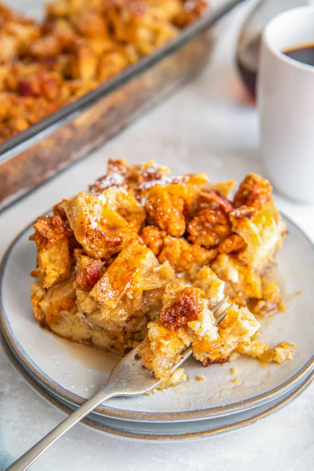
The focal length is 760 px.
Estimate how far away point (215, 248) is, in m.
0.36
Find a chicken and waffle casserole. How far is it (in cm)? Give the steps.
Position in the image: (160, 265)
Opposite edges: (37, 262), (267, 269)
Span in the image = √((267 - 37)² + (269 - 262)²) = 230 px
Real span ≈ 10.5 cm
Distance from the camera = focal length × real span / span in the image = 760 × 10.5 / 230 = 34.7 cm
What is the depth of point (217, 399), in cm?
31.7
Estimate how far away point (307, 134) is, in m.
0.43
